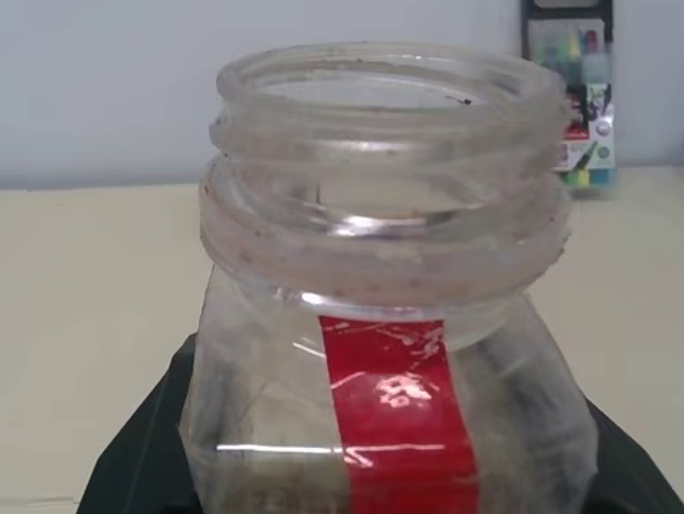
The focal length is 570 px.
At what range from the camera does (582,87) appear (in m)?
0.52

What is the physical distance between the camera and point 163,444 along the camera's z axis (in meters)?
0.07

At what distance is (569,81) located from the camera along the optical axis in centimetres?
52.2

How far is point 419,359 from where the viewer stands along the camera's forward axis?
0.217ft

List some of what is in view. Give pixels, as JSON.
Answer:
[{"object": "red label strip", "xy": [399, 441]}]

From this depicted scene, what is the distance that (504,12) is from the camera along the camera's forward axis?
0.55 metres

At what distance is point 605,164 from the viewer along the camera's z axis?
522 mm

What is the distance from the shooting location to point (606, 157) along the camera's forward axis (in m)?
0.52

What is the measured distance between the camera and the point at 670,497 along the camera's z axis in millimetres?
68
